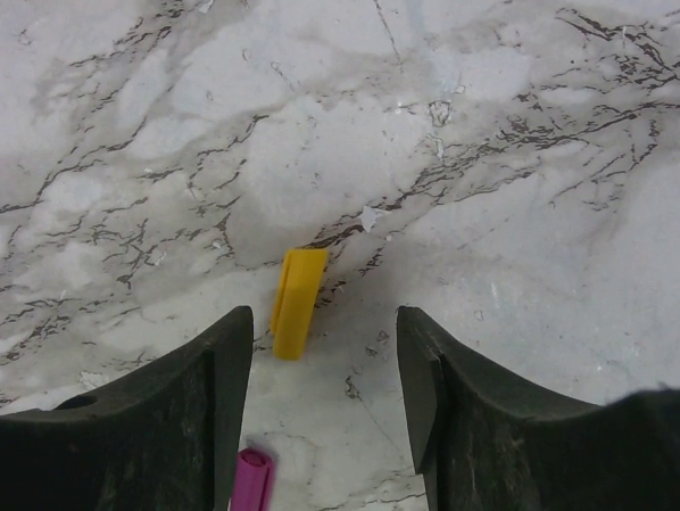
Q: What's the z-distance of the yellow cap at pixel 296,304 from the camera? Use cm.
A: Roughly 15.8 cm from the viewpoint.
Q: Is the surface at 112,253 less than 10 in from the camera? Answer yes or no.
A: yes
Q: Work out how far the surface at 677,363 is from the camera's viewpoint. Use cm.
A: Close to 16.9 cm.
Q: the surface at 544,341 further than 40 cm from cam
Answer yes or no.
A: no
